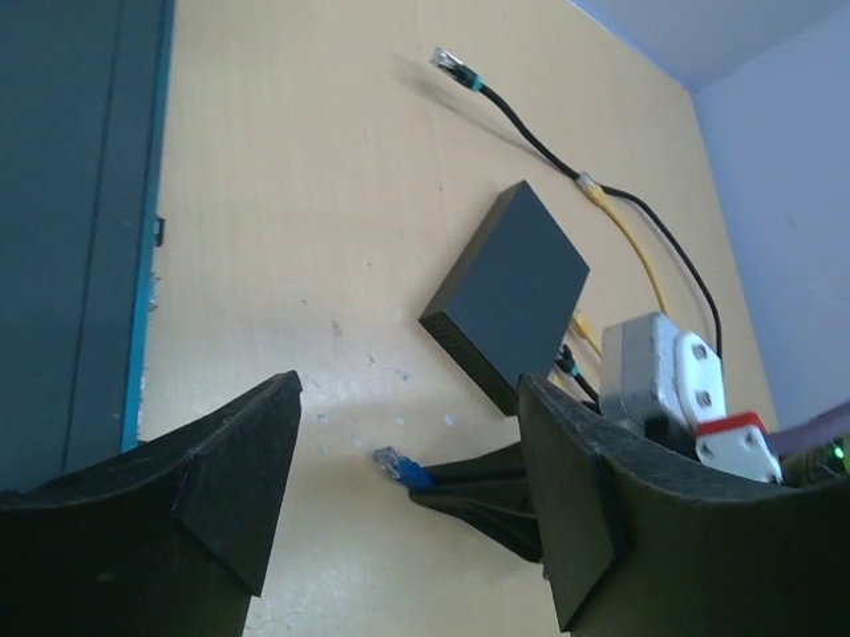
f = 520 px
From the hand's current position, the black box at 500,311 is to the right.
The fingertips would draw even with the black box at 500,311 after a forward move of 15 cm.
